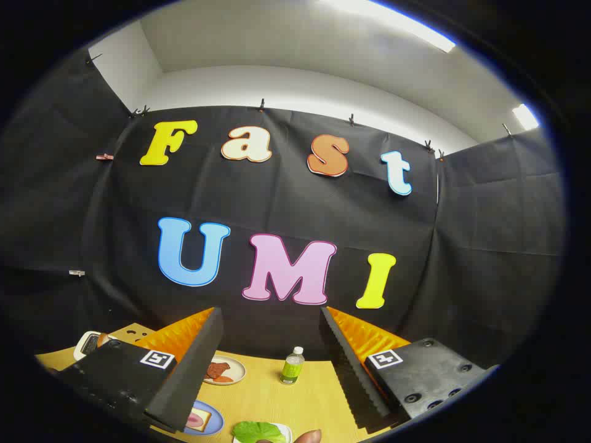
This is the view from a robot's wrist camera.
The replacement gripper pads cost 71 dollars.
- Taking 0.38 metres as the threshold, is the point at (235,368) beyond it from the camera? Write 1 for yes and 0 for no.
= 1
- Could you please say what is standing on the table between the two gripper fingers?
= A small bottle with a green label
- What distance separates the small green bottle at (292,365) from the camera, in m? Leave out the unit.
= 0.479
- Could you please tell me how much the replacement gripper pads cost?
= 71 dollars
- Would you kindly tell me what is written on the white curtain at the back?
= The curtain is actually black, and the letters on it spell "Fast UMI".
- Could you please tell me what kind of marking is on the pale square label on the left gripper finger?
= A black-and-white square marker pattern
